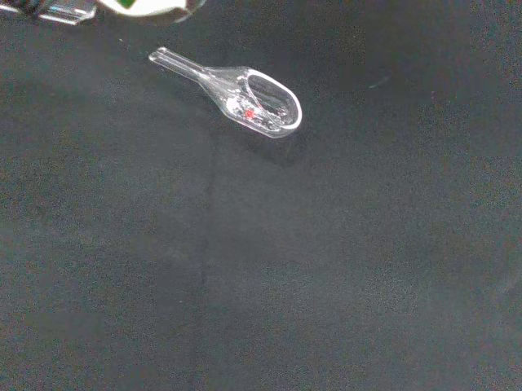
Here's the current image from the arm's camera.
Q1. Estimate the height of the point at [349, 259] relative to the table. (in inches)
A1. roughly 0.0 inches

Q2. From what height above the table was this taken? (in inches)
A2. roughly 10.5 inches

